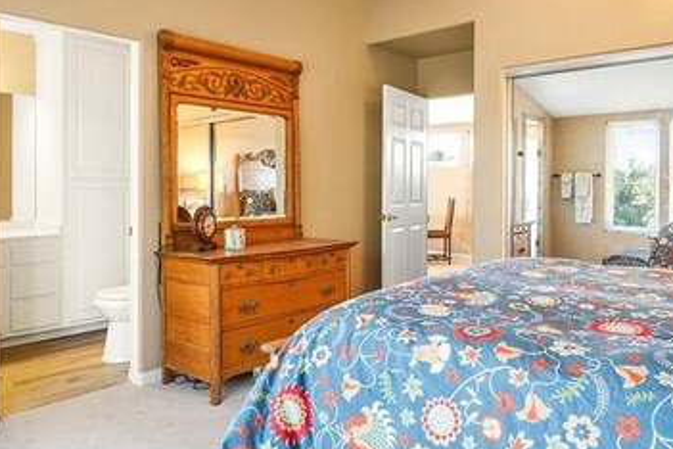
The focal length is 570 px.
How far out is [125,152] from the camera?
4847mm

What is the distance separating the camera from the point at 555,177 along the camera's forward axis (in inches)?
155

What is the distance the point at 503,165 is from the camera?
3998mm

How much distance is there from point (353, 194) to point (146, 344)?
6.85 feet

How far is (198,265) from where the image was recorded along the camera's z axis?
3.31 m

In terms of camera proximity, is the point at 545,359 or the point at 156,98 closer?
the point at 545,359

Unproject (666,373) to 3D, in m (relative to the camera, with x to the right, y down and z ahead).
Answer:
(0.64, 0.28, 1.12)

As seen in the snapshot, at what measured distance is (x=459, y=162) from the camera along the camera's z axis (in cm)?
873

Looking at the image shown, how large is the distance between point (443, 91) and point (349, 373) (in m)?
4.40

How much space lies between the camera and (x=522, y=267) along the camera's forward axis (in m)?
2.35

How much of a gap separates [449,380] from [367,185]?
147 inches

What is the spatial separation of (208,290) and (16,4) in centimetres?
184

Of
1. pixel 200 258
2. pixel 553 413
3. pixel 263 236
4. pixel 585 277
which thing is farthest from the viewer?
pixel 263 236

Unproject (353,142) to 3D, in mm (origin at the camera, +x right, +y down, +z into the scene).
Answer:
(148, -706, 4808)

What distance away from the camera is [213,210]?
12.4 ft

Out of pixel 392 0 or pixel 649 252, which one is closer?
pixel 649 252

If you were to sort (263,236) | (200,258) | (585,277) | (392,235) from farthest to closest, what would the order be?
(392,235)
(263,236)
(200,258)
(585,277)

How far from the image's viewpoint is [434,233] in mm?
8101

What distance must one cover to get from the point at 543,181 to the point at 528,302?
8.15 feet

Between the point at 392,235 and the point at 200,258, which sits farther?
the point at 392,235

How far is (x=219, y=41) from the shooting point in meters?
3.82

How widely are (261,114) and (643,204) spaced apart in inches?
102

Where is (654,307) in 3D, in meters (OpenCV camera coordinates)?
(0.90, 0.23, 1.64)
